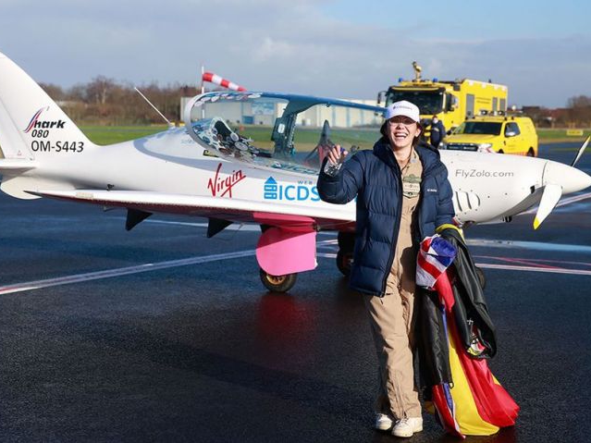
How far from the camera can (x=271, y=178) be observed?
8.64m

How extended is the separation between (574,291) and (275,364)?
13.3ft

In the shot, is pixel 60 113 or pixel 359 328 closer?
pixel 359 328

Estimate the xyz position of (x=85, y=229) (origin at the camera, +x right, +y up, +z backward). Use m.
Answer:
(-3.34, -0.13, -13.45)

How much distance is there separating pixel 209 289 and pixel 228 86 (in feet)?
8.18

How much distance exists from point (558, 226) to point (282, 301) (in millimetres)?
7703

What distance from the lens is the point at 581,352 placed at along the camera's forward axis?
6536 mm

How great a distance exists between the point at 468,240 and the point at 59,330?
23.9 ft

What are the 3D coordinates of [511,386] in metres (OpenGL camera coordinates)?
(1.46, -1.11, -5.70)

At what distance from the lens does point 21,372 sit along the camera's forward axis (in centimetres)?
594

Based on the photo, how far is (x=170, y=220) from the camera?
1460 cm

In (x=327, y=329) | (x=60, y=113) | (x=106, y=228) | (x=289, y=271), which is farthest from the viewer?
(x=106, y=228)

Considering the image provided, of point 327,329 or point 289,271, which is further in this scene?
point 289,271

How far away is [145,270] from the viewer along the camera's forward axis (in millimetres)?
9928

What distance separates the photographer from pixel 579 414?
16.8ft

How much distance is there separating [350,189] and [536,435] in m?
1.75

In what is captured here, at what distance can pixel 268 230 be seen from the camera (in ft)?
28.3

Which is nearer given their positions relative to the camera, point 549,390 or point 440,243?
point 440,243

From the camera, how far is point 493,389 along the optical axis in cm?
489

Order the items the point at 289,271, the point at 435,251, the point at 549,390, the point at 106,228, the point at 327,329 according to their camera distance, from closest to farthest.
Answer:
the point at 435,251 < the point at 549,390 < the point at 327,329 < the point at 289,271 < the point at 106,228

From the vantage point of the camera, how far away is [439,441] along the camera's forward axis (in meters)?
4.72

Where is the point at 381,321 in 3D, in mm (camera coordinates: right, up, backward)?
(479, -556, -4707)

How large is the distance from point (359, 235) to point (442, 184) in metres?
0.57
